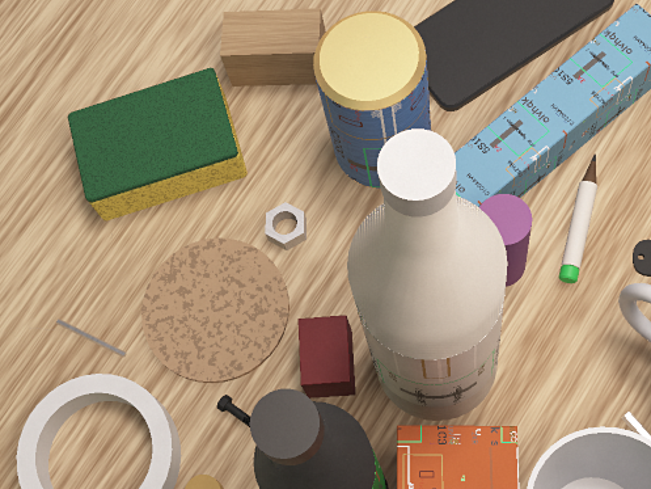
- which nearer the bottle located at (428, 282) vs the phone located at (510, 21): the bottle
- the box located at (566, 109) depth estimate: 71.2 centimeters
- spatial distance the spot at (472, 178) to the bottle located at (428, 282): 21.9 centimeters
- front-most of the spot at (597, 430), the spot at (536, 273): the spot at (597, 430)
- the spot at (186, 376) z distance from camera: 72.4 centimeters
